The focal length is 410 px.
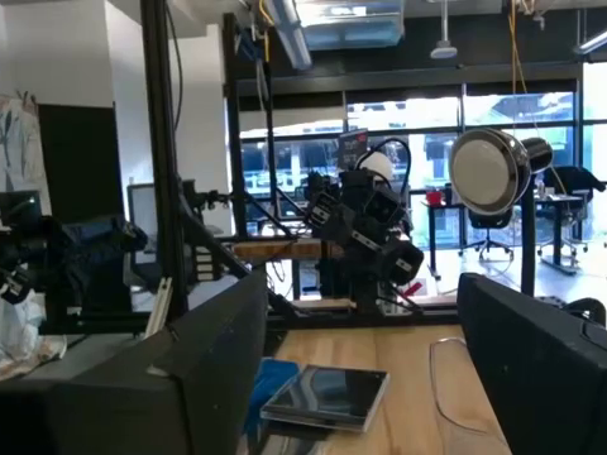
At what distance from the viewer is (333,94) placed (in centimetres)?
438.8

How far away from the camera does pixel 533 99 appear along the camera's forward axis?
159.50 inches

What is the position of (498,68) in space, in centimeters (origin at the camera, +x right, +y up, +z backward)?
(200.4, 162.9, -407.8)

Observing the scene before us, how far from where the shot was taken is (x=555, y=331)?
69 millimetres

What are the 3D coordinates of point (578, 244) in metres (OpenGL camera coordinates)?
(2.770, -0.172, -3.938)

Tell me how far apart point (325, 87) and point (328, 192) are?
400.8cm

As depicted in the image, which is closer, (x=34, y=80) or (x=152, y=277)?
(x=152, y=277)

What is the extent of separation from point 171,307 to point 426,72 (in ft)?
13.586

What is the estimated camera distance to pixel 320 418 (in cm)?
46.4

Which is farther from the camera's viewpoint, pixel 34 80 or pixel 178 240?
pixel 34 80

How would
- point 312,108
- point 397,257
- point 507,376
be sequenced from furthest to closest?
1. point 312,108
2. point 397,257
3. point 507,376

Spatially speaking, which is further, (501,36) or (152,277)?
(501,36)

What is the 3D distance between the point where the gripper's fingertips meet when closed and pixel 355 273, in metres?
0.666

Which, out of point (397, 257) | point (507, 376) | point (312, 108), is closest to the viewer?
point (507, 376)

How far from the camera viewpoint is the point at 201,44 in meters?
3.635

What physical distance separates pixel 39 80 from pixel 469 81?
3.866 m

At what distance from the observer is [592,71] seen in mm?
3902

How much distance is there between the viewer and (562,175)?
3859 mm

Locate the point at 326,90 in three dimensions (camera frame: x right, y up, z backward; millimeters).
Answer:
(254, 1458, -4386)

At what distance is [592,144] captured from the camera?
3.949m

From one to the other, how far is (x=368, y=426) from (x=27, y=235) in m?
0.695

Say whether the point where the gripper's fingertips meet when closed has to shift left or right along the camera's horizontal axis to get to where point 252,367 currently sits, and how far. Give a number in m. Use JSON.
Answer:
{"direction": "left", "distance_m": 0.030}

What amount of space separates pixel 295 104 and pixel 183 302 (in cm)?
393.4

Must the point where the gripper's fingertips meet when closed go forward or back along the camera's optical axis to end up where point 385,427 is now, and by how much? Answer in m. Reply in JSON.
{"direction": "forward", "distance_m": 0.348}

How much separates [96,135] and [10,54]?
97.6 centimetres

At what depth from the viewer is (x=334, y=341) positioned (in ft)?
2.324

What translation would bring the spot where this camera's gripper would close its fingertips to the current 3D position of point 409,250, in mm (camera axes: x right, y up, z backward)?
(141, -17, -506)
